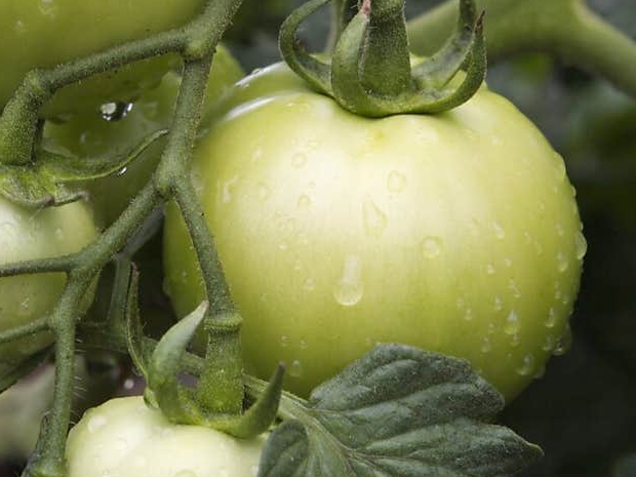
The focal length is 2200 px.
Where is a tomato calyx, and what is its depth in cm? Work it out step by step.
Location: (390, 58)
Edge pixels: (281, 51), (485, 62)
Size in the image = √((485 − 281)² + (62 − 51)²) = 204 px
Physical size ≈ 3.6 cm
Depth = focal length × physical size / size in the image = 2200 × 3.6 / 204 = 38.8 cm
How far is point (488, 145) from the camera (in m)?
0.380
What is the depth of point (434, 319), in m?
0.368
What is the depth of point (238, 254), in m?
0.371
